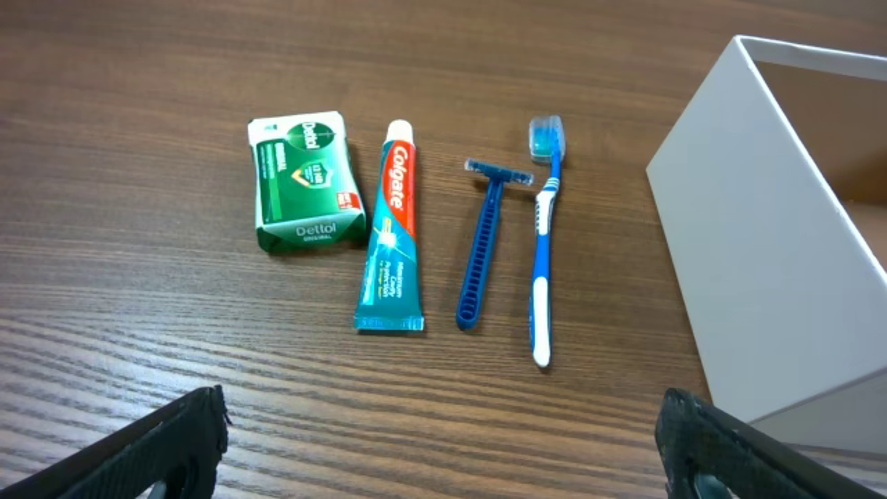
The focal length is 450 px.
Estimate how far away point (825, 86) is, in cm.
26.6
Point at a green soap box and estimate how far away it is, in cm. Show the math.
Pixel: (301, 186)
Endpoints: (256, 187), (352, 175)
Size in pixels = √((352 - 256)² + (187 - 175)²) = 97 px
Physical size ≈ 5.1 cm
Depth = focal length × physical size / size in pixels = 450 × 5.1 / 97 = 23.7 cm
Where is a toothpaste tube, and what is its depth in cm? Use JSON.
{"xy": [391, 228], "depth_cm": 24.7}
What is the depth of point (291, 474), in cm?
18.4
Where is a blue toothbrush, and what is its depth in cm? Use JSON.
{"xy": [545, 237], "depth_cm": 26.5}
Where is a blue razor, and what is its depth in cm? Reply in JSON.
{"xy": [482, 243], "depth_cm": 26.0}
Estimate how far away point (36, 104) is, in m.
0.291
